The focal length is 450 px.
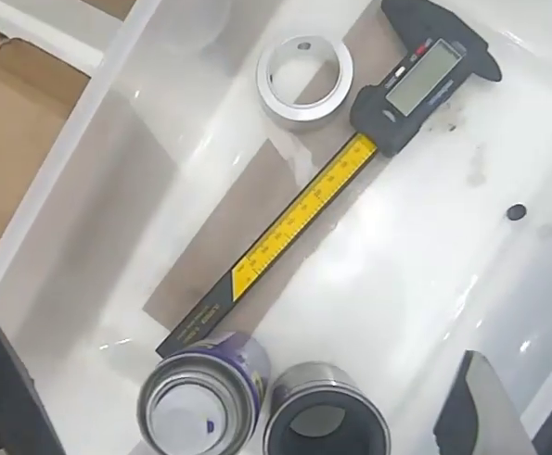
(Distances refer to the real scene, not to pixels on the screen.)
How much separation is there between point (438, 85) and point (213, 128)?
0.117m

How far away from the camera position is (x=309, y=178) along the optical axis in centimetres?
25.5

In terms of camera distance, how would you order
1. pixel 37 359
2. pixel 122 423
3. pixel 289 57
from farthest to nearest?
pixel 289 57 > pixel 122 423 > pixel 37 359

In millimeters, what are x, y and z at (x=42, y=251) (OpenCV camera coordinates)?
(-92, 8, 170)

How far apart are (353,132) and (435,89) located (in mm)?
44

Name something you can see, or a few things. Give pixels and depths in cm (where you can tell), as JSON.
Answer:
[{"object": "silver metal ring", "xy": [305, 79]}, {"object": "clear plastic bin", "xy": [169, 6]}, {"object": "digital caliper", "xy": [301, 211], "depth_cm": 24.4}, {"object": "dark metal sleeve", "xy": [327, 442], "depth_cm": 17.2}, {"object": "purple-labelled can", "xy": [198, 412]}]

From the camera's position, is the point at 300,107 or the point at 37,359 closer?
the point at 37,359

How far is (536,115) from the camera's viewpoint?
0.854ft

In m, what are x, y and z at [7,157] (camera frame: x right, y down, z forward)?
(-0.159, -0.043, 0.262)

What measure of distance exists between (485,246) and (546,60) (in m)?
0.105

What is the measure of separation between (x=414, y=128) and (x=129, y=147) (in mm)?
139

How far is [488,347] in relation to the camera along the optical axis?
0.237 m

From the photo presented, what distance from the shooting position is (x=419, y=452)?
228 mm

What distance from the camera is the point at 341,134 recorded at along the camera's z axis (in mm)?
259

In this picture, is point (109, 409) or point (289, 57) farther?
point (289, 57)

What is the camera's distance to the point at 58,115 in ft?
0.870

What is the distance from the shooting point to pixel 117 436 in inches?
9.18

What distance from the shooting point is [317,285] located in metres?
0.246
